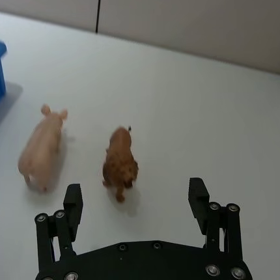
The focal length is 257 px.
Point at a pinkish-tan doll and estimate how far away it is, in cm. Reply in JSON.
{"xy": [41, 153], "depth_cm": 24.3}
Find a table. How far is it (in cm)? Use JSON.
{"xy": [213, 117], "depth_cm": 38.9}
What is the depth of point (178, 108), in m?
0.391
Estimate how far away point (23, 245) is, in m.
0.225
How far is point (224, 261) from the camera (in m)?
0.103
